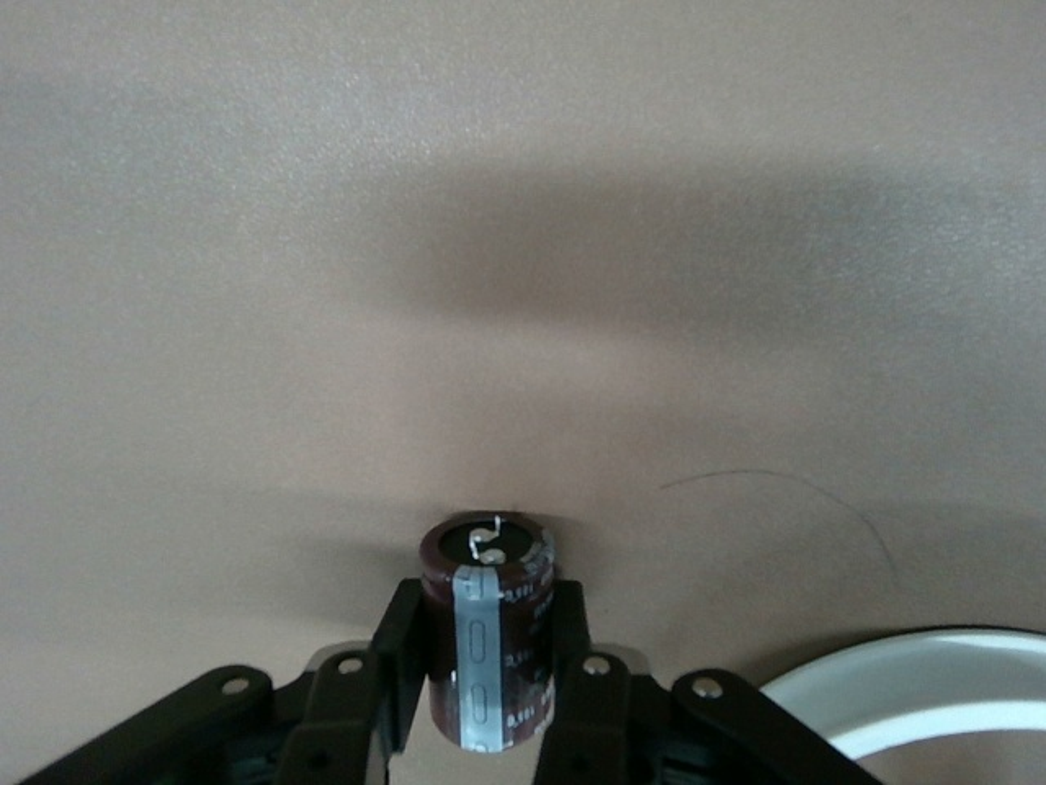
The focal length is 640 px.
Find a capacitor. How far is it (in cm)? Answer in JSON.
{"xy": [487, 563], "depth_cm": 13.7}
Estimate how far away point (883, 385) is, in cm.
14.5
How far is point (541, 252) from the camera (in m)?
0.14
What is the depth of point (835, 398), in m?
0.15
